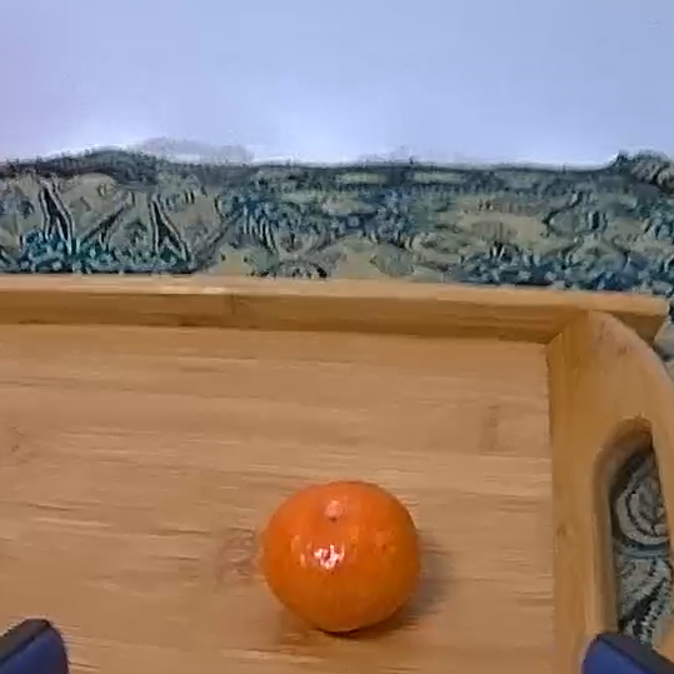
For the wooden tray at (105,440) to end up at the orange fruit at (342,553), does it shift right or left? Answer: Right.
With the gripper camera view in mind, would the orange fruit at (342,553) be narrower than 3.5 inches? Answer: Yes.
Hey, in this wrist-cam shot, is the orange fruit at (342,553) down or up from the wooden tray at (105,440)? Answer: Down.
